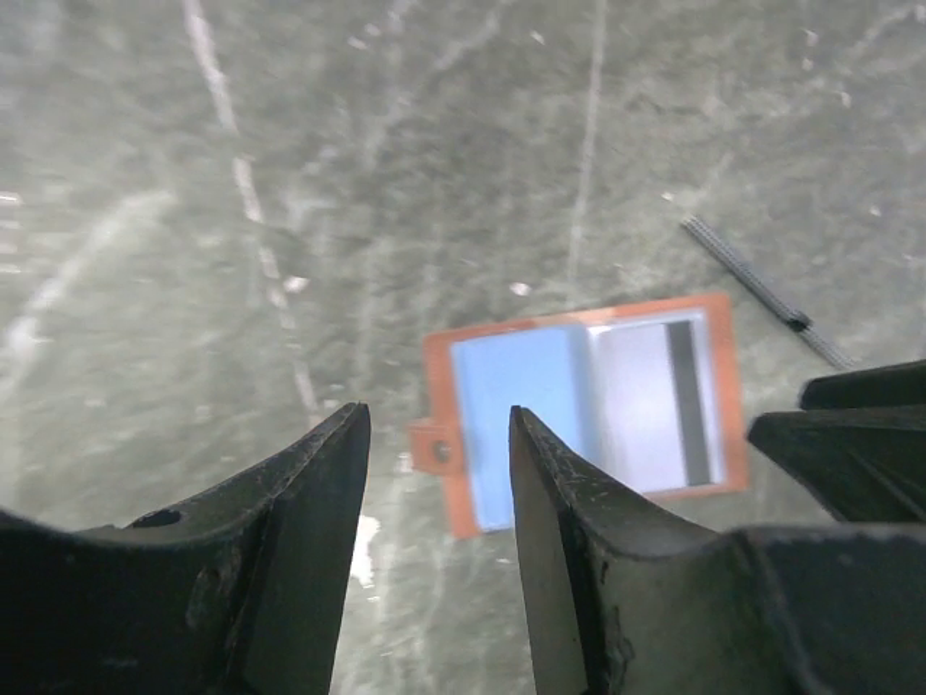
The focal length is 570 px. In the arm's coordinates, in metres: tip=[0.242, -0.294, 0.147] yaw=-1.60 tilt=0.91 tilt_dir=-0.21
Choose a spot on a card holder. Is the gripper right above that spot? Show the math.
Card holder: at (580, 404)
Going straight down, the gripper lands at: (408, 393)
Offset right in the picture ≈ 0.085 m
Offset up in the picture ≈ -0.006 m
Picture right, in the arm's axes = (cos(yaw), sin(yaw)) = (cos(-1.60), sin(-1.60)) = (-0.029, -1.000)
Picture up, in the arm's axes = (-sin(yaw), cos(yaw)) = (1.000, -0.029)
Move = offset right * picture right + offset up * picture up = 0.085 * (-0.029, -1.000) + (-0.006) * (1.000, -0.029) = (-0.008, -0.085) m
New position = tip + move = (0.242, -0.294) + (-0.008, -0.085) = (0.234, -0.379) m
Distance to move = sqrt((-0.008)^2 + (-0.085)^2) = 0.085 m
Lined up (within 0.02 m)? 0.085 >= 0.02, so no
